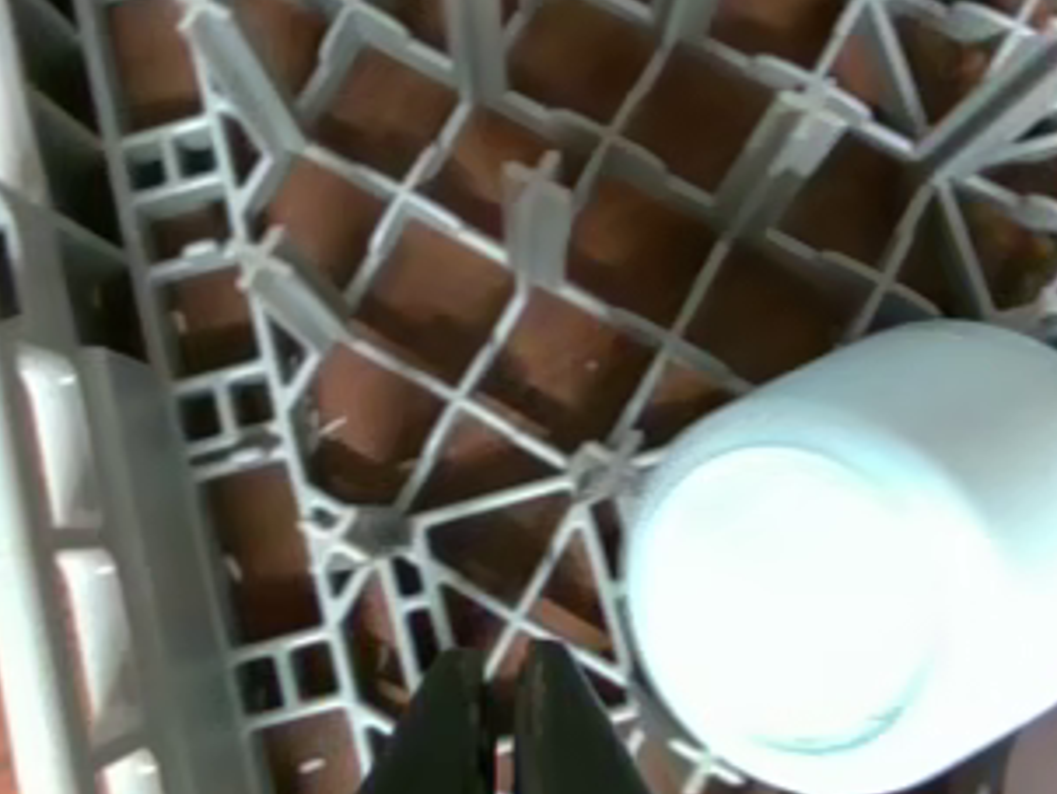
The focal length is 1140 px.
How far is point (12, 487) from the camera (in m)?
0.196
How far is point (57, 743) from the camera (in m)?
0.188
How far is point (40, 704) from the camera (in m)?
0.189
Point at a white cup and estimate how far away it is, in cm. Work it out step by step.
Pixel: (901, 526)
Endpoints: (792, 374), (995, 738)
Size in pixels = √((995 − 792)² + (738 − 374)²) = 417 px
Actual size ≈ 6.0 cm
Depth = focal length × actual size / size in pixels = 1140 × 6.0 / 417 = 16.4 cm
